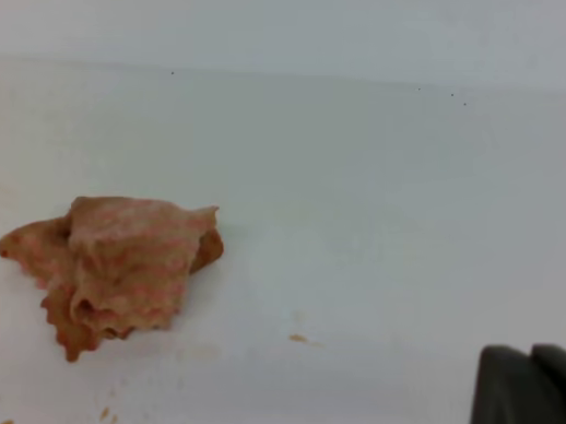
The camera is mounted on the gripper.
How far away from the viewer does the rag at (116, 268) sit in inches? About 11.4 inches
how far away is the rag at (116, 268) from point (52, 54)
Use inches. About 9.7 inches
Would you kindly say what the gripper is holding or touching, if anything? Nothing that can be seen.
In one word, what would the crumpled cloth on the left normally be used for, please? Wiping
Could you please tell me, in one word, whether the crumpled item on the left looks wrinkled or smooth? Wrinkled
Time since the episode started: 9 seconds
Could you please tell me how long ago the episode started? The episode started 9 seconds ago.
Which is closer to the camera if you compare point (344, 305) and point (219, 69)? Point (344, 305)
